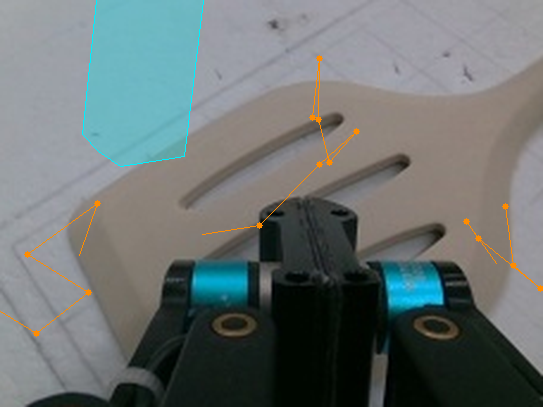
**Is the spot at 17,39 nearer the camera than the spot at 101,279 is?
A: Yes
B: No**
B

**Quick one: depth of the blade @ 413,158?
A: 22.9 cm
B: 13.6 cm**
B

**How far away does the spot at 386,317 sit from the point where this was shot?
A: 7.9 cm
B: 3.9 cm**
A

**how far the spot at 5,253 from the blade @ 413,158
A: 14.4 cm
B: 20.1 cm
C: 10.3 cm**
C

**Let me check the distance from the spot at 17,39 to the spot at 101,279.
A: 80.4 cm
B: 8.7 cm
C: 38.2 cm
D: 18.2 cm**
B

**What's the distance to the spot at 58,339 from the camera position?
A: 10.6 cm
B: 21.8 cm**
A

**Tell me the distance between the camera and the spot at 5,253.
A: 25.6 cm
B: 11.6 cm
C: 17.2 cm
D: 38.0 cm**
B

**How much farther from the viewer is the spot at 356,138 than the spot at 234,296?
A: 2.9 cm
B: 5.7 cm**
B

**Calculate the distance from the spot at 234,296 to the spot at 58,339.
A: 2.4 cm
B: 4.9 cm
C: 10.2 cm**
B

